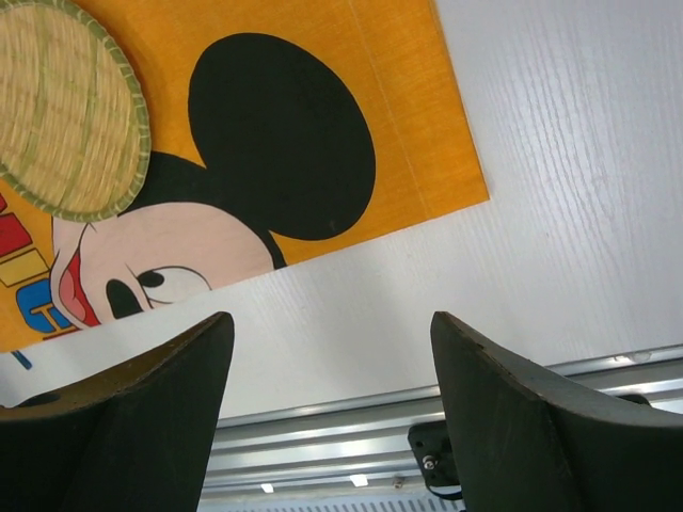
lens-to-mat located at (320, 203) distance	13.0 inches.
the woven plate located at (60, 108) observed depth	13.7 inches.
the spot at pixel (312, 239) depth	13.5 inches.
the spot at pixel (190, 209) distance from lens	14.2 inches.
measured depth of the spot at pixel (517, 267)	12.4 inches.
